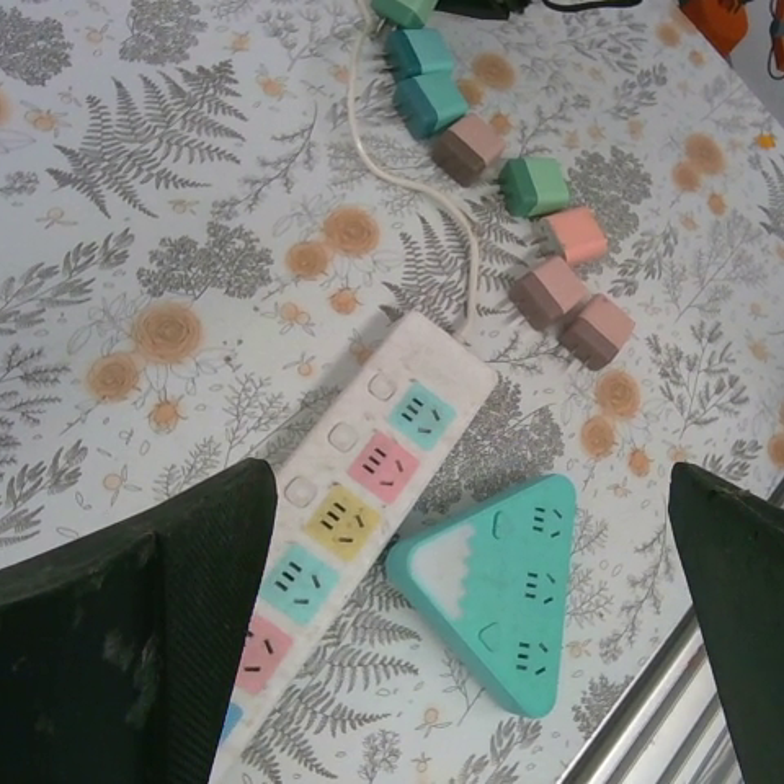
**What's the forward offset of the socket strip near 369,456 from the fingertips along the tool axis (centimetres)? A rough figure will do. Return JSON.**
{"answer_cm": 14}

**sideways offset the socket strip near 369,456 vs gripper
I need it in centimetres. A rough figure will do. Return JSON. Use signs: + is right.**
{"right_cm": -6}

